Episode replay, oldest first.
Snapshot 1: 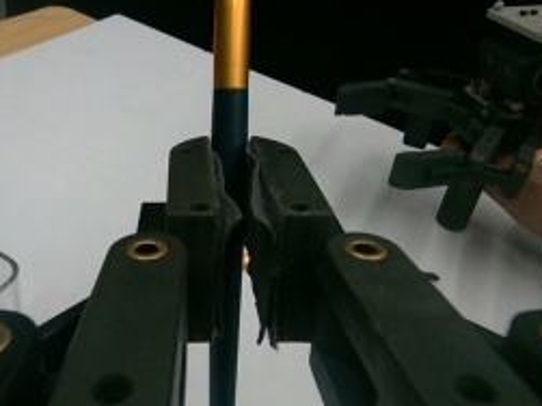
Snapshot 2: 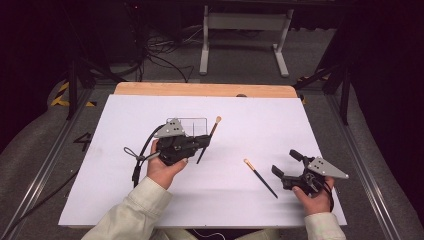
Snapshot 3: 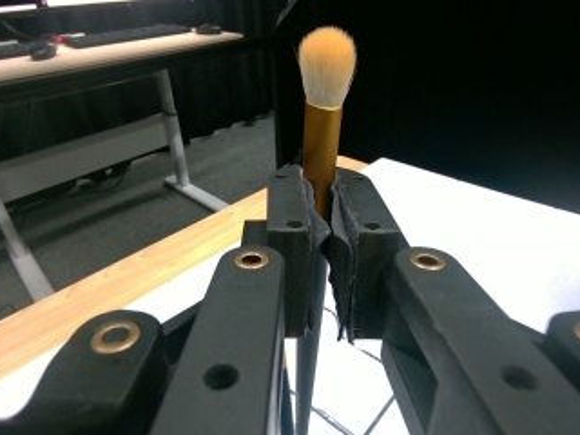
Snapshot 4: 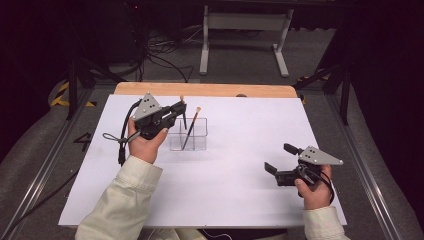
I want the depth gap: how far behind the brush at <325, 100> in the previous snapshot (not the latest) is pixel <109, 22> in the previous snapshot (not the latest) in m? 1.683 meters
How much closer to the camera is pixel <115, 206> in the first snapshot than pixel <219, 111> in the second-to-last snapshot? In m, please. 2.132 meters
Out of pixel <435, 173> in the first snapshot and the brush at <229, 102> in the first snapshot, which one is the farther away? Pixel <435, 173> in the first snapshot
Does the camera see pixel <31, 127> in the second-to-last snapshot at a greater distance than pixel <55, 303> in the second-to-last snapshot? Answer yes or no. Yes
